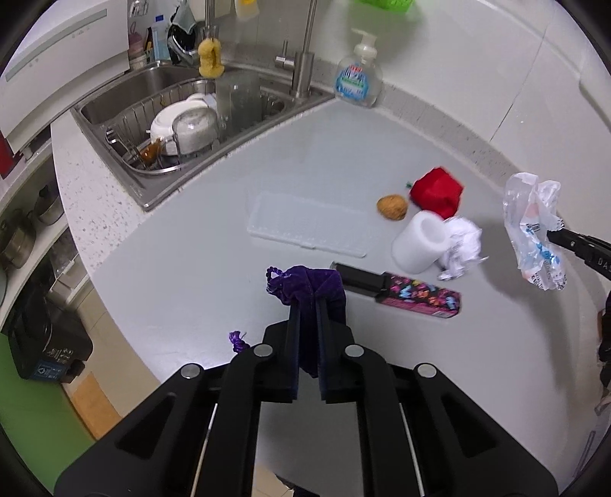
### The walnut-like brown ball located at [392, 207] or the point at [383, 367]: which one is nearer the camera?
the point at [383, 367]

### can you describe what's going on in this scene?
a black gripper is holding a dark purple cloth-like item over a grey kitchen counter, with a few small things scattered around. there's a sink with dishes in it at the upper left, and another black gripper at the right edge is holding a crinkled clear plastic bag.

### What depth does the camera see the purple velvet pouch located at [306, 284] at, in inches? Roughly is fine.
5 inches

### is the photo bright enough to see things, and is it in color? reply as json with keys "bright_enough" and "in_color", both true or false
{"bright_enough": true, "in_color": true}

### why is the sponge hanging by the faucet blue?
it's actually yellow, not blue.

